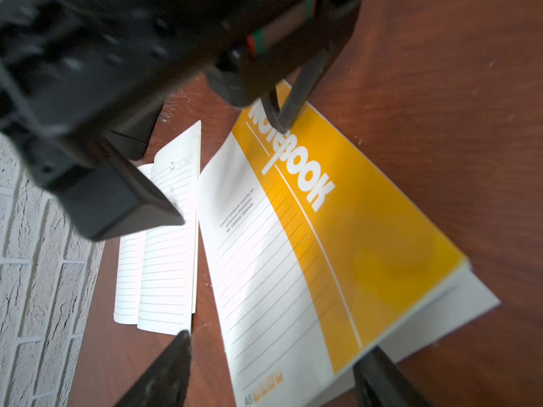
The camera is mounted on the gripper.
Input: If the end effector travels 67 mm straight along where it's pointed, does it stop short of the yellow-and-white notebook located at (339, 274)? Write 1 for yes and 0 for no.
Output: 0
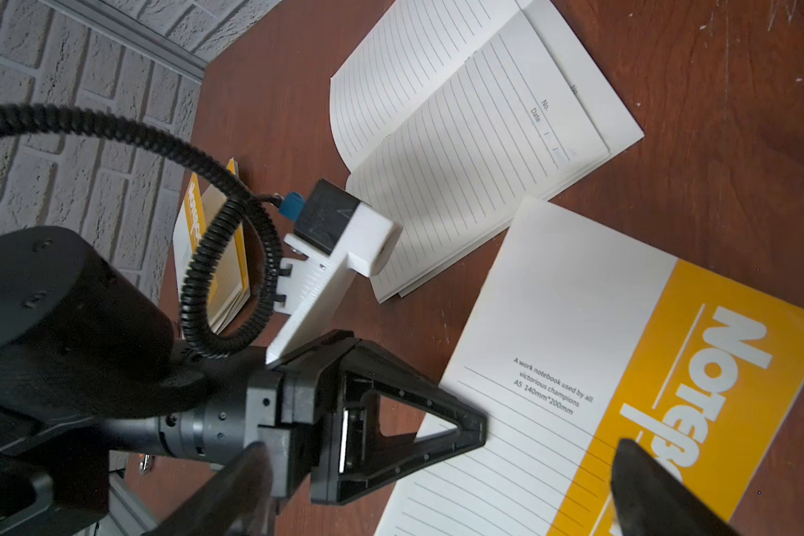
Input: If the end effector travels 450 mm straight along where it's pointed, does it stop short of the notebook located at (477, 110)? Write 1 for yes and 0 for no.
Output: 0
